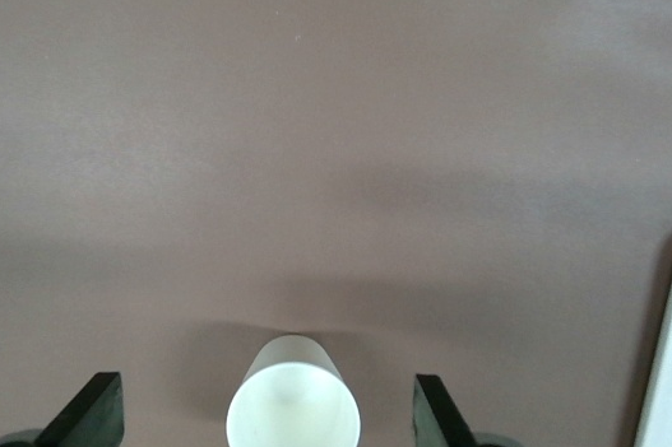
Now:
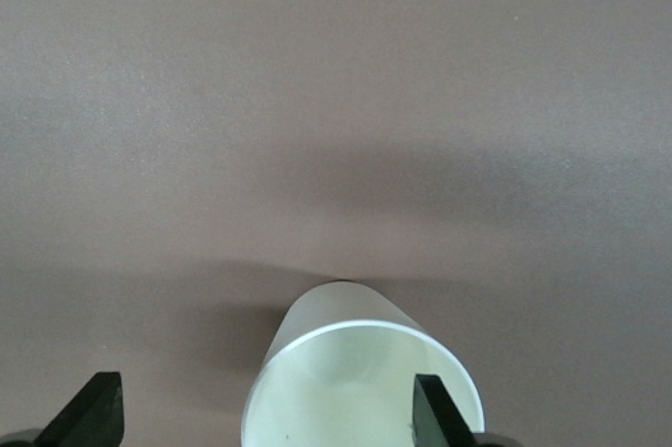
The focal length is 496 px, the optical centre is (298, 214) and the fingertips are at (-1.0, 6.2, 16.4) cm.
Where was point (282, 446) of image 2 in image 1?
[252, 438]
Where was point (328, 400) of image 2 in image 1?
[283, 413]
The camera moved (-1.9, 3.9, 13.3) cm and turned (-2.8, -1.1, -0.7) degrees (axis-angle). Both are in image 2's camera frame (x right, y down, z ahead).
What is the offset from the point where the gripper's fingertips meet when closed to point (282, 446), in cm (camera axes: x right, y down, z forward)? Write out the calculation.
Match in image 1: (252, 438)
Lens distortion: small
With the camera's turn undone = (252, 438) rotated by (2.8, 1.1, 0.7) degrees = (260, 409)
Parallax in y = 409 − 446 = -37 px
Pixels from centre = 409 − 214 = 195 px
Depth = (focal length × move down − pixels from centre × move ahead) / parallax = (496 × 3.9 − 195 × 13.3) / (-37) = (1934.4 − 2593.5) / (-37) = -659.1 / (-37) = 17.8 cm
Right of the camera = (x − centre x) × depth / focal length = (282 − 298) × 17.8 / 496 = -0.6 cm
Down from the camera = (y − centre y) × depth / focal length = (446 − 214) × 17.8 / 496 = 8.3 cm
From the fingertips = (right, down, depth) − fingertips = (-0.6, 8.3, 17.8) − (-1.0, 6.2, 16.4) = (0.4, 2.1, 1.4) cm
Is that point where the fingertips would close? no
